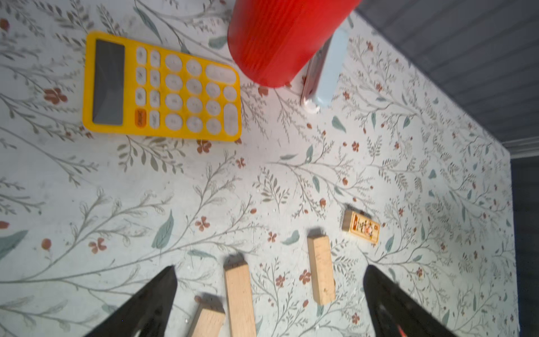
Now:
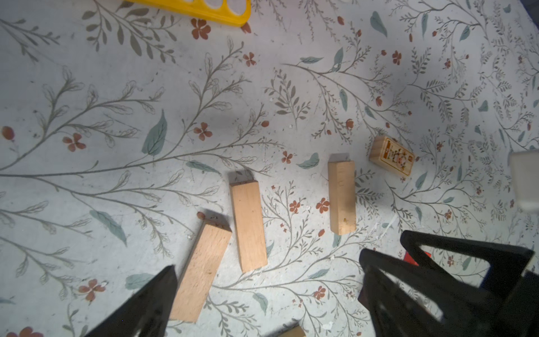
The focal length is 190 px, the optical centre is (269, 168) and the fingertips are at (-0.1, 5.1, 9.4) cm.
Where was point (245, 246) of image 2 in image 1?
[236, 326]
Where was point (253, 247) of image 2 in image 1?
[244, 326]
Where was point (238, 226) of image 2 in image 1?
[231, 307]
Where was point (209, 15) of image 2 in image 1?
[210, 138]
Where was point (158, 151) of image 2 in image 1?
[165, 244]
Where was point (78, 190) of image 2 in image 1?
[95, 287]
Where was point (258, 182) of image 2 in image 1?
[247, 262]
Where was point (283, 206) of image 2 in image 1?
[270, 281]
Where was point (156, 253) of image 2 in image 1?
out of view
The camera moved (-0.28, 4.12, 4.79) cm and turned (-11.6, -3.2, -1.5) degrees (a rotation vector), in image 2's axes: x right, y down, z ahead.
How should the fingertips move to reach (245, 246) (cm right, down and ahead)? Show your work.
In image 1: (236, 326)
Lens distortion: small, but non-square pixels can throw off triangulation
Depth by eye ≈ 17.1 cm
Right of the camera ≈ -2.2 cm
Down from the camera ≈ 6.5 cm
From the fingertips = (right, down, depth) − fingertips = (-2.2, 6.5, 17.1) − (-0.1, 5.1, 9.4) = (-2.1, 1.4, 7.7) cm
Between the fingers? no
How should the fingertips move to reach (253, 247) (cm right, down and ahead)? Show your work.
In image 1: (244, 326)
Lens distortion: small, but non-square pixels can throw off triangulation
Depth by eye ≈ 17.4 cm
Right of the camera ≈ -1.4 cm
Down from the camera ≈ 6.7 cm
From the fingertips = (right, down, depth) − fingertips = (-1.4, 6.7, 17.4) − (-0.1, 5.1, 9.4) = (-1.3, 1.6, 8.0) cm
Between the fingers? no
